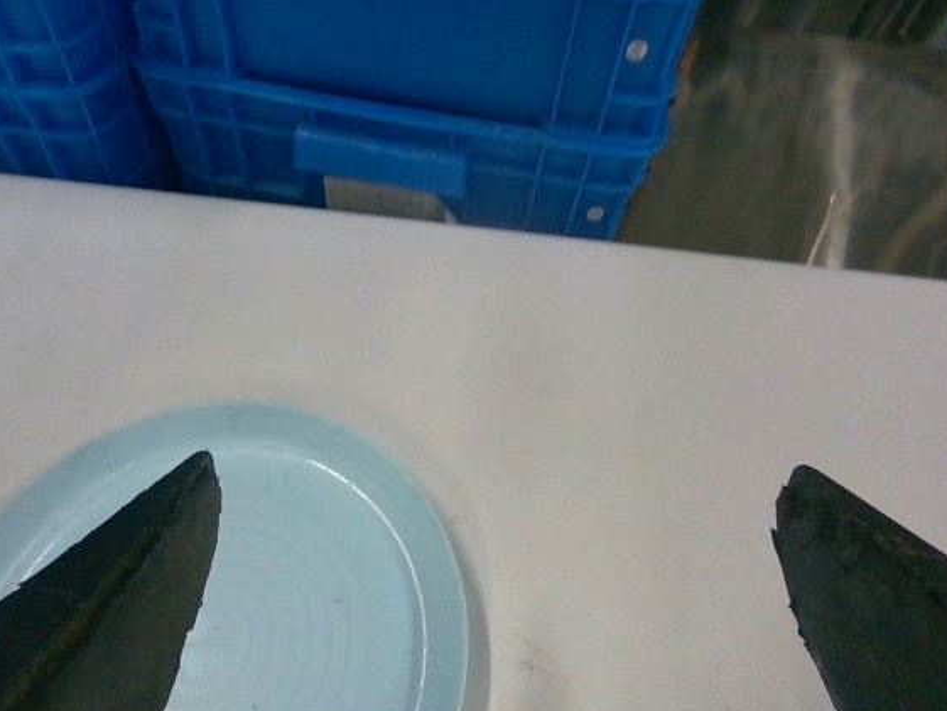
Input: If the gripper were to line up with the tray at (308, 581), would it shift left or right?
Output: Left
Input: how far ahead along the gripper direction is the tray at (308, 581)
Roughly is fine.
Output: 10 centimeters
